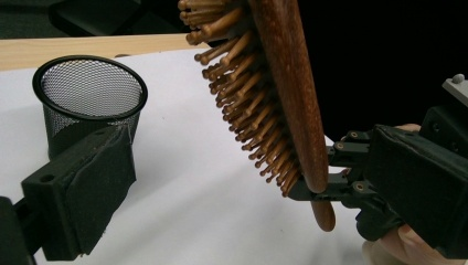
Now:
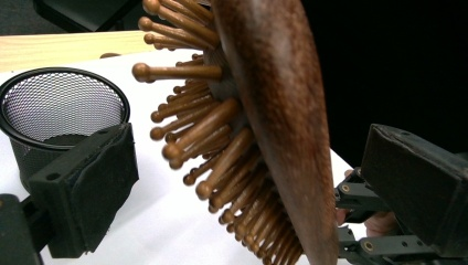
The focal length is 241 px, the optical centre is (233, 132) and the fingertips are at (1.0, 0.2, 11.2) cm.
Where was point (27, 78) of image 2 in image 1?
[59, 63]
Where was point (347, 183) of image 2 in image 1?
[341, 142]
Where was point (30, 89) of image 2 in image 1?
[61, 74]
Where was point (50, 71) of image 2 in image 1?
[78, 58]
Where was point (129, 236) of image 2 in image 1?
[145, 211]
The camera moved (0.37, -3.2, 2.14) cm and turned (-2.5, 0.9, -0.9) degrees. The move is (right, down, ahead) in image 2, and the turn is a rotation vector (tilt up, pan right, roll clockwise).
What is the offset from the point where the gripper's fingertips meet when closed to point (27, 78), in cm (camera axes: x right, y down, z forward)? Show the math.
Same point in image 1: (59, 63)
Lens distortion: small
With the camera's turn undone = (59, 63) rotated by (2.5, -0.9, 0.9) degrees = (52, 48)
Parallax in y = 48 - 78 = -30 px
Pixels from centre = 48 - 132 = -84 px
Depth = (focal length × move down - pixels from centre × move ahead) / parallax = (241 × (-3.2) - (-84) × 2.14) / (-30) = (-771.2 - (-179.76)) / (-30) = -591.44 / (-30) = 19.7 cm
Right of the camera ≈ -17.2 cm
Down from the camera ≈ -4.5 cm
Offset = (right, down, depth) - fingertips = (-17.2, -4.5, 19.7) - (1.0, 0.2, 11.2) = (-18.2, -4.7, 8.5) cm
Would the fingertips close on that exact spot? no
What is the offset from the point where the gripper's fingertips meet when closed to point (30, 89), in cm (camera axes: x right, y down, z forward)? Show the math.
Same point in image 1: (61, 74)
Lens distortion: small
With the camera's turn undone = (61, 74) rotated by (2.5, -0.9, 0.9) degrees = (54, 59)
Parallax in y = 59 - 89 = -30 px
Pixels from centre = 59 - 132 = -73 px
Depth = (focal length × move down - pixels from centre × move ahead) / parallax = (241 × (-3.2) - (-73) × 2.14) / (-30) = (-771.2 - (-156.22)) / (-30) = -614.98 / (-30) = 20.5 cm
Right of the camera ≈ -17.6 cm
Down from the camera ≈ -3.7 cm
Offset = (right, down, depth) - fingertips = (-17.6, -3.7, 20.5) - (1.0, 0.2, 11.2) = (-18.6, -3.9, 9.3) cm
Would the fingertips close on that exact spot? no
